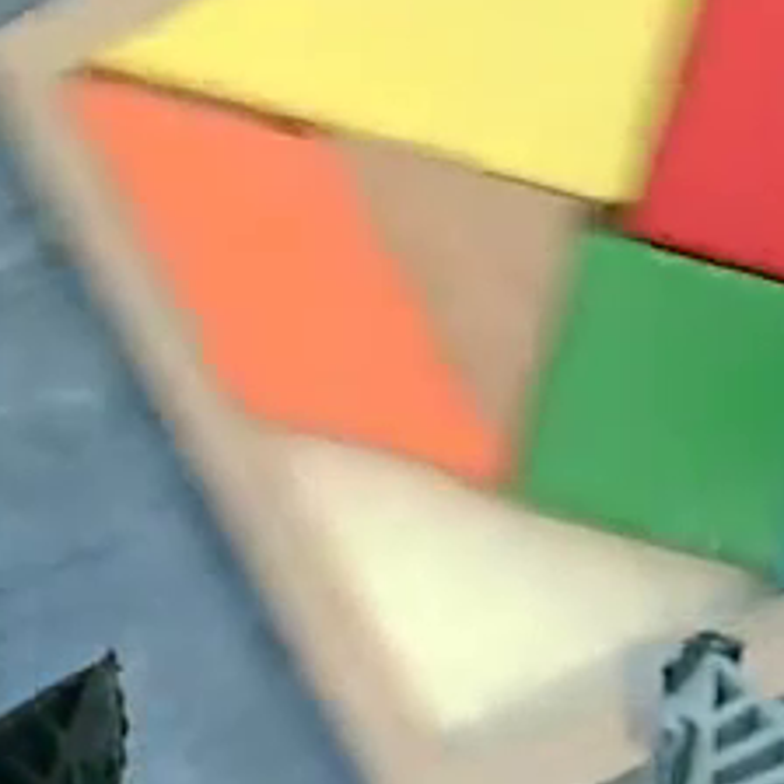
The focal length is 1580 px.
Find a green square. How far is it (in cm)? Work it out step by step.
Pixel: (687, 379)
Edges: (647, 536), (726, 271)
Apparent size = sqrt((726 - 647)**2 + (536 - 271)**2) = 277 px
Physical size ~ 3.4 cm
Depth = focal length * physical size / apparent size = 1580 * 3.4 / 277 = 19.4 cm
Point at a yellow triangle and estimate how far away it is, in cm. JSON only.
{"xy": [488, 12], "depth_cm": 20.0}
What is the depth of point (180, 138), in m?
0.20
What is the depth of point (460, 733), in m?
0.21
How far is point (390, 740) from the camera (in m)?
0.20
